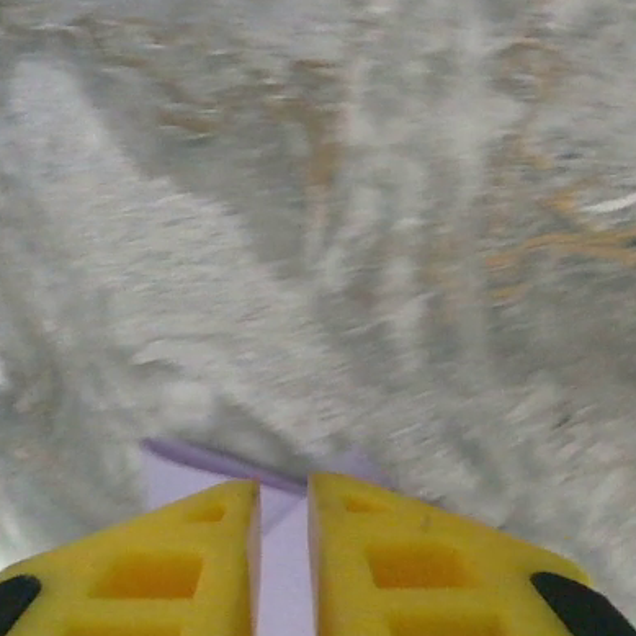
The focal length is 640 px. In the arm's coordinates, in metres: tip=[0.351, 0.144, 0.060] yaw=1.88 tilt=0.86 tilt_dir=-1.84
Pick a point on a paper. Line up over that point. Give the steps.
Paper: pixel (180, 470)
Where the gripper would land: (447, 439)
Gap right in the picture ~ -0.088 m
Gap up in the picture ~ -0.025 m
Picture right, in the arm's axes = (cos(yaw), sin(yaw)) = (cos(1.88), sin(1.88)) = (-0.304, 0.953)
Picture up, in the arm's axes = (-sin(yaw), cos(yaw)) = (-0.953, -0.304)
Move = gap right * picture right + gap up * picture up = -0.088 * (-0.304, 0.953) + (-0.025) * (-0.953, -0.304) = (0.051, -0.076) m
Target = tip + move = (0.351, 0.144) + (0.051, -0.076) = (0.402, 0.068) m
Length of the move = sqrt(0.051**2 + (-0.076)**2) = 0.092 m
Lined up already (within 0.02 m)? 0.092 >= 0.02, so no
